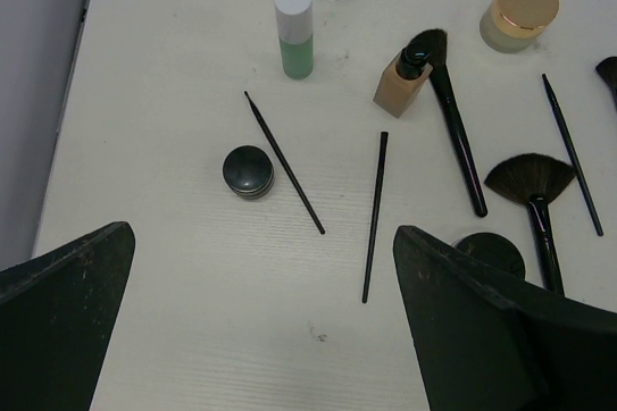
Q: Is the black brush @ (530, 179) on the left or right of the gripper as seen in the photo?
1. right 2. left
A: 1
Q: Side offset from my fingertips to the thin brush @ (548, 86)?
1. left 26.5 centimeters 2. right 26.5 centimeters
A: 2
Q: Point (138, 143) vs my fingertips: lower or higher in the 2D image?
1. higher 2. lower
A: 1
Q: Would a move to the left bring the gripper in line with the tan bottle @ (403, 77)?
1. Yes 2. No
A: 2
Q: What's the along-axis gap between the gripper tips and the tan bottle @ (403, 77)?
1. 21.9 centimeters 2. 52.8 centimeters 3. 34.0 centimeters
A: 1
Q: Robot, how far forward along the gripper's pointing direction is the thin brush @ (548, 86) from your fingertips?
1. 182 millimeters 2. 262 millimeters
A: 2
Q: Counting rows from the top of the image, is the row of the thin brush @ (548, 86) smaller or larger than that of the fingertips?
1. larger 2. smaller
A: 2
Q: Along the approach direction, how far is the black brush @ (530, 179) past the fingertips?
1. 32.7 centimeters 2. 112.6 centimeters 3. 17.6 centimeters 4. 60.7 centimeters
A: 3
